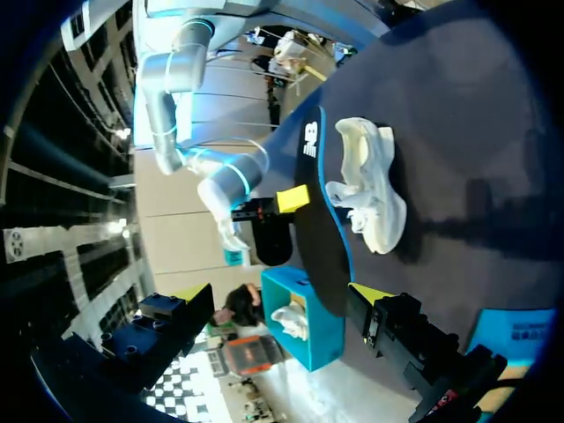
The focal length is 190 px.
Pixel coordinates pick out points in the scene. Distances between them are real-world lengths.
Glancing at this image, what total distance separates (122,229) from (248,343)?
5.899m

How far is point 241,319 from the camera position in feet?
6.118

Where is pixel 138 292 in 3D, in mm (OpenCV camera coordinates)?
(-5580, 3000, 5305)

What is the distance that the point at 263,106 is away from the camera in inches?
93.25

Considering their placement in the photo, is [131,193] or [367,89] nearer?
[367,89]

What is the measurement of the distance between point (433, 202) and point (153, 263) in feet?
8.548

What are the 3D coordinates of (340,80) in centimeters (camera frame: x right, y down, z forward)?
(17.8, -40.1, 42.4)

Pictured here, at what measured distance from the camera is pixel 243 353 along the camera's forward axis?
9.080ft

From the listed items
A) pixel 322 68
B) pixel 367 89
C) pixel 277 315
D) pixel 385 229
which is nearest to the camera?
pixel 385 229

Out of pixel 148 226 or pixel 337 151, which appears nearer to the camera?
pixel 337 151

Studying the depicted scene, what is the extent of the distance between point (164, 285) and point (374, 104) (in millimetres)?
2706

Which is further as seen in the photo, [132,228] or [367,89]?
[132,228]

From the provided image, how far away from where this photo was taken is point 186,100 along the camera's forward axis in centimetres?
144.7

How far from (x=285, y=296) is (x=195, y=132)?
2.115 m

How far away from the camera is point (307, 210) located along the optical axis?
210 mm

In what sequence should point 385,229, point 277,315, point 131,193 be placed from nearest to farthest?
point 385,229 → point 277,315 → point 131,193

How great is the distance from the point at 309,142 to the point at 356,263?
0.377 m

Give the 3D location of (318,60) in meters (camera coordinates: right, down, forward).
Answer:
(0.409, -1.675, 1.456)

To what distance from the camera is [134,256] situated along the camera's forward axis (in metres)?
5.261

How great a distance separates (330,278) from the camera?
18.7 cm

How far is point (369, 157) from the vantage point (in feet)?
0.973

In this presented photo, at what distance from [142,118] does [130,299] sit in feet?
24.184

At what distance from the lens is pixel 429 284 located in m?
0.269
